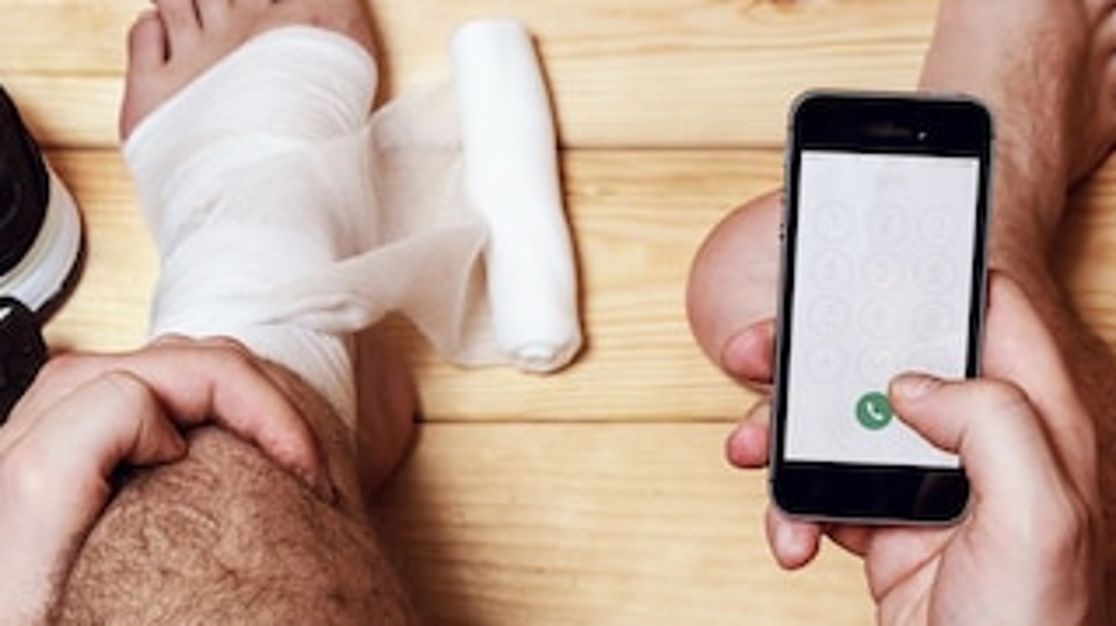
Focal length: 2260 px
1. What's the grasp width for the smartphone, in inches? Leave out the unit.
2.3
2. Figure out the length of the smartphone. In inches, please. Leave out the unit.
4.9
